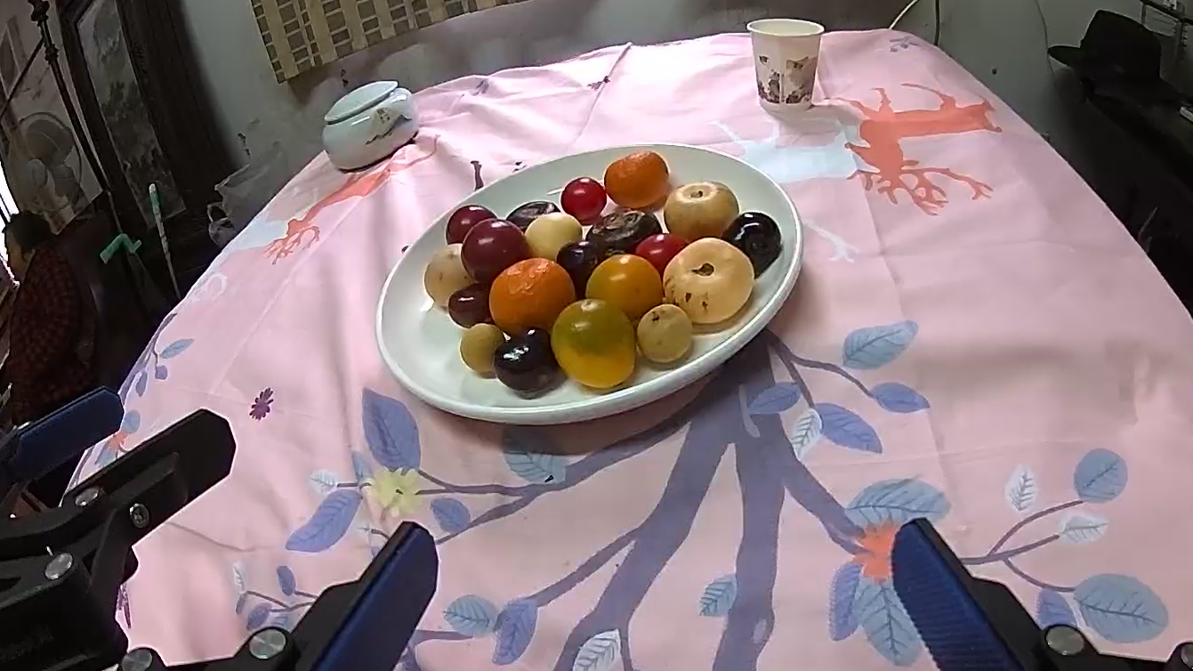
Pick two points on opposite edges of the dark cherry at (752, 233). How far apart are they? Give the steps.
Actual size: about 3.1 cm
Edge pixels: (737, 217), (776, 259)
Apparent size = sqrt((776 - 737)^2 + (259 - 217)^2) = 57 px
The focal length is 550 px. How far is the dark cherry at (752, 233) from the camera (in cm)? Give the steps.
Depth = focal length * actual size / apparent size = 550 * 3.1 / 57 = 29.9 cm
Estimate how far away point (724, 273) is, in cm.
26.7
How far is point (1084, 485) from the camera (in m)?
0.182
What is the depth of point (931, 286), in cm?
27.6
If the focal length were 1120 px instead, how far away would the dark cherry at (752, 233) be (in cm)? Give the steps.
Depth = focal length * actual size / apparent size = 1120 * 3.1 / 57 = 60.9 cm
